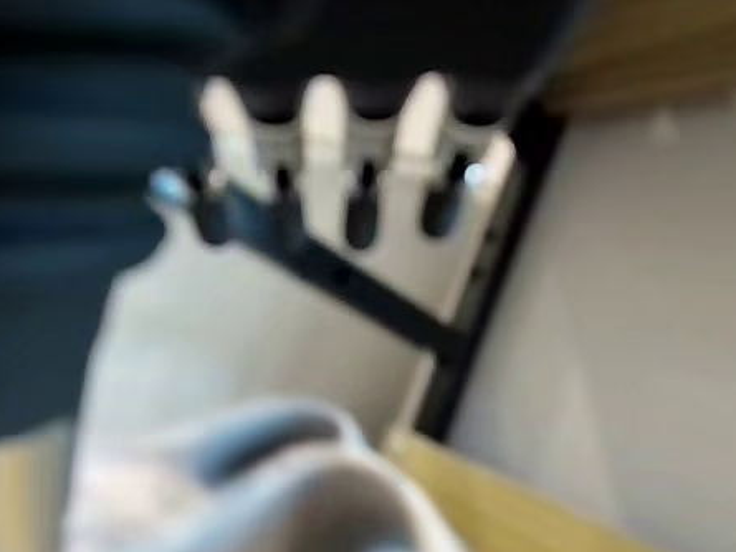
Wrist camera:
1. Which is the closer of the two, pixel [66, 220] or pixel [495, 106]? Answer in a sentence.
Of pixel [66, 220] and pixel [495, 106], nearest the camera position is pixel [66, 220].
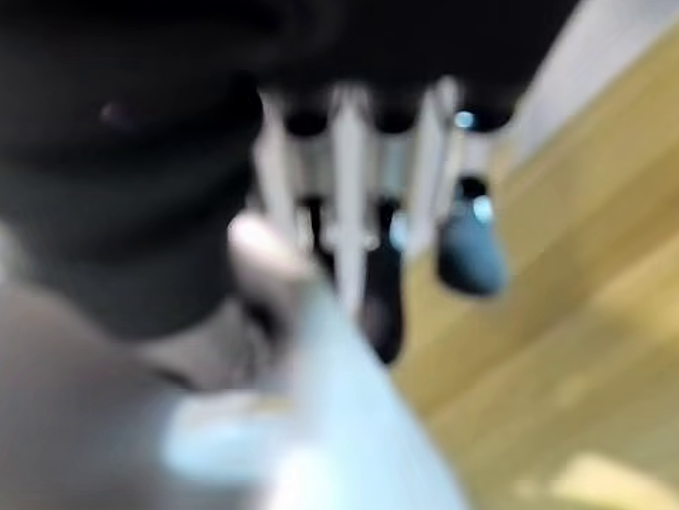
2. Which is the closer of the two, pixel [37, 288] or pixel [56, 430]? Answer in a sentence.
Of pixel [37, 288] and pixel [56, 430], nearest the camera position is pixel [37, 288].
